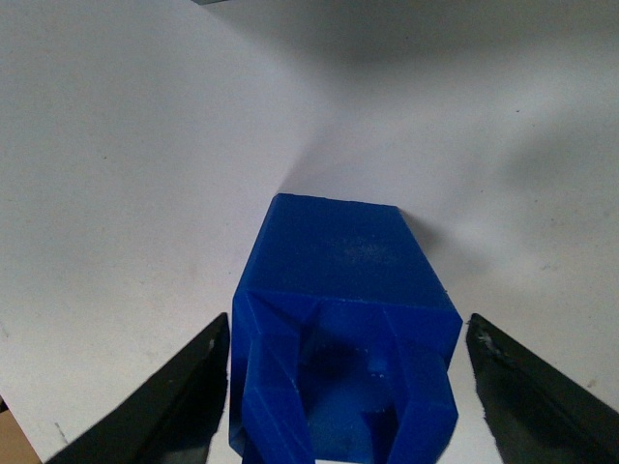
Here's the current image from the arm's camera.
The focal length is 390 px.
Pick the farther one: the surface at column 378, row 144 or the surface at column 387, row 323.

I think the surface at column 378, row 144.

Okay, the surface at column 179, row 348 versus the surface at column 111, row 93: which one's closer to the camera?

The surface at column 111, row 93 is the nearer one.

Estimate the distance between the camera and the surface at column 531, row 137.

It's 12.8 centimeters away.

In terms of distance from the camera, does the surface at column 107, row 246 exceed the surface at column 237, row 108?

Yes

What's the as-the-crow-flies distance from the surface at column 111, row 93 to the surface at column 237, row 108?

Roughly 4.1 centimeters.

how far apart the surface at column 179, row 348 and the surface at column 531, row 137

Around 15.6 centimeters, point to point.

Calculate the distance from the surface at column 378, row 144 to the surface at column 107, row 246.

Close to 10.8 centimeters.

